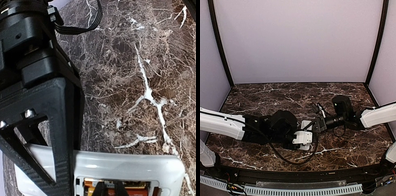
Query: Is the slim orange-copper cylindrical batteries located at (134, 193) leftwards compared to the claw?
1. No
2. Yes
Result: 1
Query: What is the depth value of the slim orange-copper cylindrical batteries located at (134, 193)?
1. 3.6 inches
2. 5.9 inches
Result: 1
